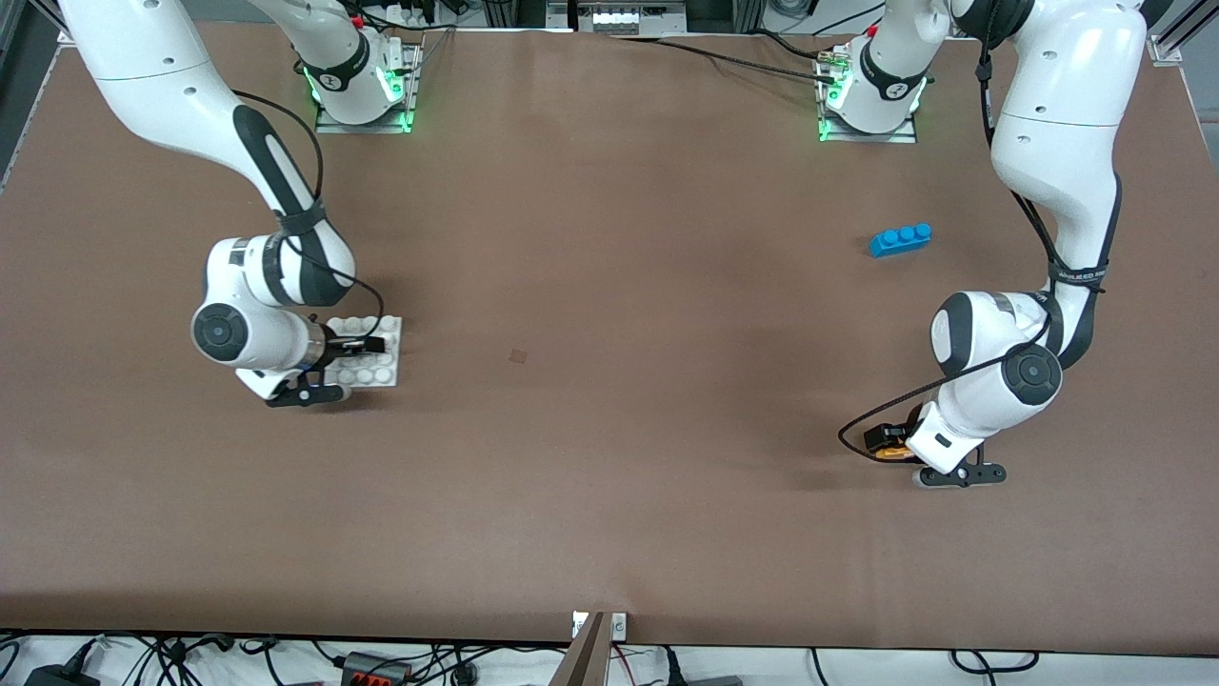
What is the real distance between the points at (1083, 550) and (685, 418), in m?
0.67
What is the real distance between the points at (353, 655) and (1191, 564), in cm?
133.0
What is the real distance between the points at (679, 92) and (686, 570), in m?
0.93
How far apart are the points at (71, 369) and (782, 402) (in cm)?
126.0
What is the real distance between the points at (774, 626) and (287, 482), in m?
0.83
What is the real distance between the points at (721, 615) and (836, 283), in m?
0.62
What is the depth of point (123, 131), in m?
1.26
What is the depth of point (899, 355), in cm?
110.8
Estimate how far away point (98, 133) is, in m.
1.26
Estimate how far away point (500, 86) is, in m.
1.30
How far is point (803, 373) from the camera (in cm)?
110.2
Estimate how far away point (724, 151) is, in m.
1.25
